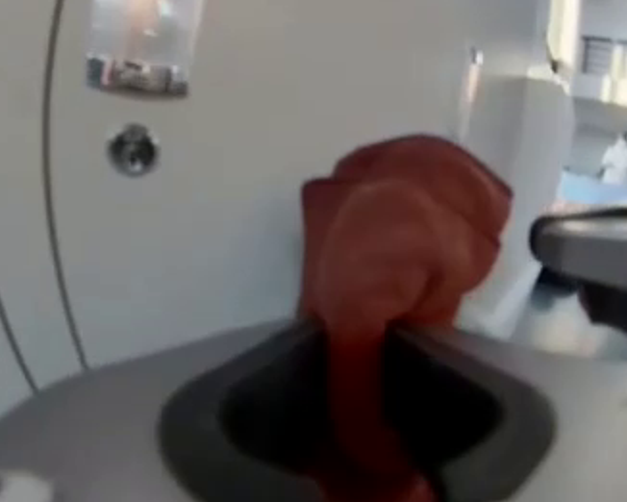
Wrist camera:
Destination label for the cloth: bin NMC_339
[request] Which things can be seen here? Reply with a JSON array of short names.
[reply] ["reddish cloth", "grey and black gripper", "pale cabinet-like panel", "round metal lock", "shiny metallic fitting"]
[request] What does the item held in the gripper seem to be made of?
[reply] Soft fabric
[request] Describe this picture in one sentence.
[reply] A grey and black gripper holds a crumpled reddish cloth in front of a pale cabinet-like surface with a round metal lock.
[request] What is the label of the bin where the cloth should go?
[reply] NMC_339
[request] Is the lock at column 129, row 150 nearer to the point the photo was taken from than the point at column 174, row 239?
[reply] yes
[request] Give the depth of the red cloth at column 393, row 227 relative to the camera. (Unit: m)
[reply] 0.099 meters
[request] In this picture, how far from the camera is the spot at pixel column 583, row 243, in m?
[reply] 0.106 meters
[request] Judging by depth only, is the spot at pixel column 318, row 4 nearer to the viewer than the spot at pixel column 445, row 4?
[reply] yes
